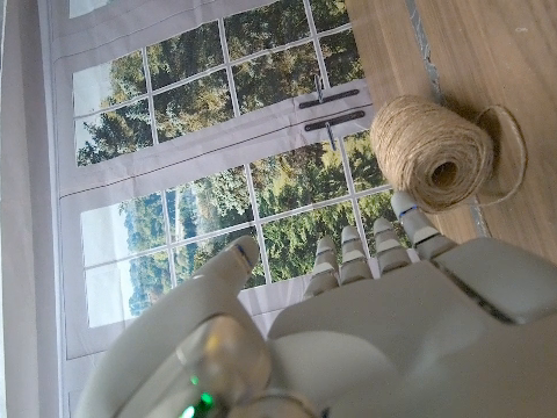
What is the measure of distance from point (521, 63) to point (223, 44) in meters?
0.608

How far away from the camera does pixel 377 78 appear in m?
0.437

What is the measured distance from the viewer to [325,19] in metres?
0.567

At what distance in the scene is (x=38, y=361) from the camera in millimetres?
608

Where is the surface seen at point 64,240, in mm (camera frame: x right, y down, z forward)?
(-477, 68, 639)

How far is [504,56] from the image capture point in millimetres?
147

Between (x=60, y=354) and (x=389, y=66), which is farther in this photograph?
(x=60, y=354)

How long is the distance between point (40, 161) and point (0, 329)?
1.150 ft

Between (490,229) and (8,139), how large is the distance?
987 millimetres

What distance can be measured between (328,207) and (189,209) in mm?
297

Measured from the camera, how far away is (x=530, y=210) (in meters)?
0.150

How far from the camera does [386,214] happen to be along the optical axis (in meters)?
0.480

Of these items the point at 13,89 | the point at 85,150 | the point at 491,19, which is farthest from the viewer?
the point at 13,89

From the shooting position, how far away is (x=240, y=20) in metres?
0.617

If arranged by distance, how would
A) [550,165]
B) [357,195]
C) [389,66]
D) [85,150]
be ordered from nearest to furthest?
[550,165] < [389,66] < [357,195] < [85,150]

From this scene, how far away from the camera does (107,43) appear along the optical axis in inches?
27.84

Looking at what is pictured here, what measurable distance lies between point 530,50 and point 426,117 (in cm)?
6.2

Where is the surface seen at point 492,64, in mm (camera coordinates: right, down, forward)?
(141, -87, 157)

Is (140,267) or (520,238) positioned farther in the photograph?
(140,267)

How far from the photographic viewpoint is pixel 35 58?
753 millimetres

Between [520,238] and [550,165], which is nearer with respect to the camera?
[550,165]

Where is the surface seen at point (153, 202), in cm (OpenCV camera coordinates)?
(-26.9, -1.2, 60.1)

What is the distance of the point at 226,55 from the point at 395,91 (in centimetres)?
40.8
